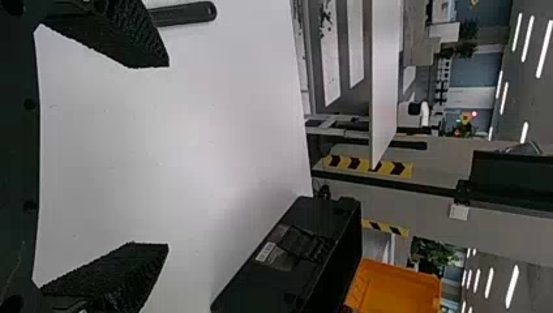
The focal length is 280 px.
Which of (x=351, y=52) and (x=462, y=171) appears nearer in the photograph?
(x=462, y=171)

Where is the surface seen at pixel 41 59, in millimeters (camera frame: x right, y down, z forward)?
(-204, -83, 243)

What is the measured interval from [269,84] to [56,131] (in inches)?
14.10

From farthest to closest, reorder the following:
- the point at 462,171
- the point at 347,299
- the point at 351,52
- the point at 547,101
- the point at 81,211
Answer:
the point at 547,101
the point at 351,52
the point at 462,171
the point at 347,299
the point at 81,211

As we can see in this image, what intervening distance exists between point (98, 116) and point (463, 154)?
2.815m

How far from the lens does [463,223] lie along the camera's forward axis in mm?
2285

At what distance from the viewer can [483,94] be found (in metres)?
11.142

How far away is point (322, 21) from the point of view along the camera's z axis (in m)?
2.414

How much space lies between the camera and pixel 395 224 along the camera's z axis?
262.1 centimetres

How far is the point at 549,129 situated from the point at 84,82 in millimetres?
7265

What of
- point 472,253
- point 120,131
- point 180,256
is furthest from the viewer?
point 472,253

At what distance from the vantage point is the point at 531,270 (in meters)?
5.391

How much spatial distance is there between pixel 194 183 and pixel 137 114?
12.8 cm

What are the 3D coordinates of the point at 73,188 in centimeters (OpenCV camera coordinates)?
(-19.8, 3.3, 27.4)

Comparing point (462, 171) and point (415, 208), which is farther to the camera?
point (415, 208)

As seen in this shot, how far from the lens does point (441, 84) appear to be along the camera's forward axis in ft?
38.954

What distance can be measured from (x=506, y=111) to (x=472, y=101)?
110.39 inches

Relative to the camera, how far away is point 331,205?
62.9 cm

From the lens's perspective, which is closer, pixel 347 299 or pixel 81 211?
pixel 81 211

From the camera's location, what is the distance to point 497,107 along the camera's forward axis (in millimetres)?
10096

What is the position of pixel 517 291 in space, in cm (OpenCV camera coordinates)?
(509.1, 289.0, 594.4)

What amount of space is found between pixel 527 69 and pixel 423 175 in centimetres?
752.9

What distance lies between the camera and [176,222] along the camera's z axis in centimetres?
38.6
